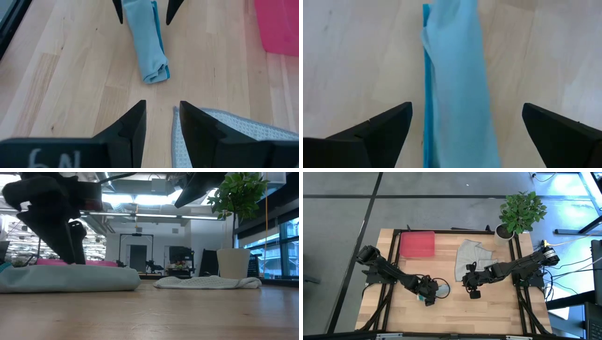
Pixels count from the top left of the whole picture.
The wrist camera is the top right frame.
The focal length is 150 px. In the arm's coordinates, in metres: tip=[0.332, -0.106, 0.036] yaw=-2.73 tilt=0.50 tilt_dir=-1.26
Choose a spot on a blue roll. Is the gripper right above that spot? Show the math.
Blue roll: pixel (459, 84)
Going straight down, the gripper lands at: (462, 110)
Offset right in the image ≈ -0.002 m
Offset up in the image ≈ 0.027 m
Image right, in the arm's axes = (cos(yaw), sin(yaw)) = (cos(-2.73), sin(-2.73)) = (-0.916, -0.400)
Image up, in the arm's axes = (-sin(yaw), cos(yaw)) = (0.400, -0.916)
Move = offset right × image right + offset up × image up = -0.002 × (-0.916, -0.400) + 0.027 × (0.400, -0.916) = (0.013, -0.024) m
Goal = tip + move = (0.332, -0.106) + (0.013, -0.024) = (0.345, -0.130) m
Distance to move = √(0.013² + (-0.024)²) = 0.027 m
Lined up (within 0.02 m)? 0.027 ≥ 0.02, so no
